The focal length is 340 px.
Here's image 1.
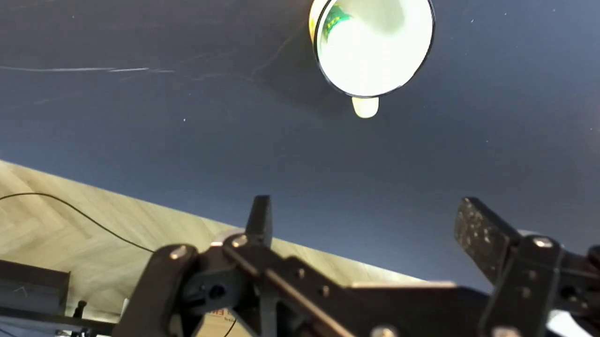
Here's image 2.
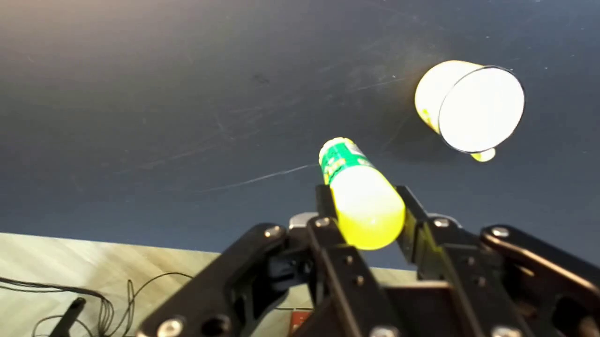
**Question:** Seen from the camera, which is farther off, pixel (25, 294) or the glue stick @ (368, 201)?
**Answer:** pixel (25, 294)

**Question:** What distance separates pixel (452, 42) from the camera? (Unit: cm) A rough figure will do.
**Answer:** roughly 42 centimeters

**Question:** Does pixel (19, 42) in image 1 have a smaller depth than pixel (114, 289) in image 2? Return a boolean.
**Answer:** true

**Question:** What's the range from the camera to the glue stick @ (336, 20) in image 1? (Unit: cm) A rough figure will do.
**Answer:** roughly 26 centimeters

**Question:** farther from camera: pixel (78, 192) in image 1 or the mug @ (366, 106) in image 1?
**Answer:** pixel (78, 192) in image 1

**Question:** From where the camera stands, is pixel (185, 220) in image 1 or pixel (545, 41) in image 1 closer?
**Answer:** pixel (545, 41) in image 1

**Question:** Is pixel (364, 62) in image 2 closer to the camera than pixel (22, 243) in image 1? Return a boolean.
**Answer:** true

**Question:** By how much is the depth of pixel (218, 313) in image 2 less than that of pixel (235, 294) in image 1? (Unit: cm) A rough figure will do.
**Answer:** 3 centimeters

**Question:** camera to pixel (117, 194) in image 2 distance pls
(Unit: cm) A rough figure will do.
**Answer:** roughly 49 centimeters

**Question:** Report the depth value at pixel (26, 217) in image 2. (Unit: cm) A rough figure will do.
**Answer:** roughly 50 centimeters

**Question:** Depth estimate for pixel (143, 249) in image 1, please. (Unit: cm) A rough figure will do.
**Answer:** roughly 146 centimeters

